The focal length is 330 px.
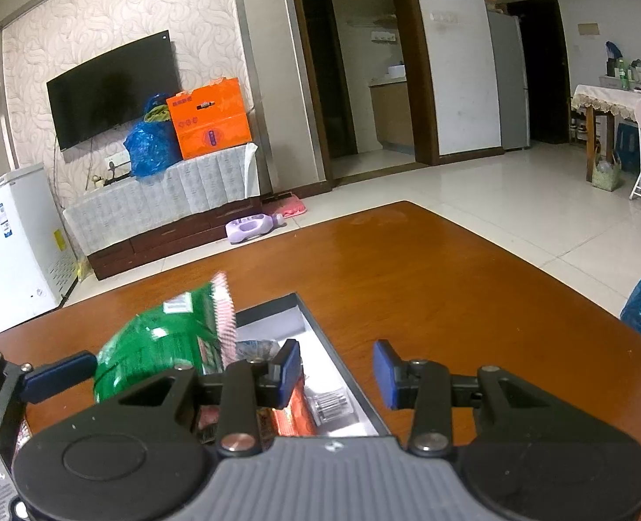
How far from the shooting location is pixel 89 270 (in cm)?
194.5

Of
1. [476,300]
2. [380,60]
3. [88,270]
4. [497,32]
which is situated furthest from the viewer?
[380,60]

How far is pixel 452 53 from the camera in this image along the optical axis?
229.4 centimetres

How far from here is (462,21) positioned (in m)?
2.17

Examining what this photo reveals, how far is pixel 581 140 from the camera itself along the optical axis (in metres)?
3.00

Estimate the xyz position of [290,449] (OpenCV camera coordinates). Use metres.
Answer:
(-0.007, 0.039, 0.059)

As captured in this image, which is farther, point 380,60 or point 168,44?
point 380,60

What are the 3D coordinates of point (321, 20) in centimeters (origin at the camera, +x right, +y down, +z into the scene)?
(-2.1, -271.6, 296.4)

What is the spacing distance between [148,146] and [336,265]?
5.519 ft

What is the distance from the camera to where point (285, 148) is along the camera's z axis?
2.25m

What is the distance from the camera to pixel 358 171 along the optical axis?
2904 mm

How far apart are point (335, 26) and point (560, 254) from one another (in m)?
3.37

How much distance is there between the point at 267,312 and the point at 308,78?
7.337ft

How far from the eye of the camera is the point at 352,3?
2936 millimetres

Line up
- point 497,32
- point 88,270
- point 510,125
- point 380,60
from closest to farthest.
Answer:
point 88,270 < point 497,32 < point 510,125 < point 380,60

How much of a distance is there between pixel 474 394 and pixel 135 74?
8.063ft

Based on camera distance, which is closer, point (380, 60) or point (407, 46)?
point (407, 46)

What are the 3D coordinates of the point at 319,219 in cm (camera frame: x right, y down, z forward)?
(-0.8, -24.5, 195.5)

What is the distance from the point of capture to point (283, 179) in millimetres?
2339

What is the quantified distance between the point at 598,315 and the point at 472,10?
3278 millimetres

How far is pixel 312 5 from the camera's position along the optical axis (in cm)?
284.5

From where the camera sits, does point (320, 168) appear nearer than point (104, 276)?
No

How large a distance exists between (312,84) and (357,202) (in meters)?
0.93
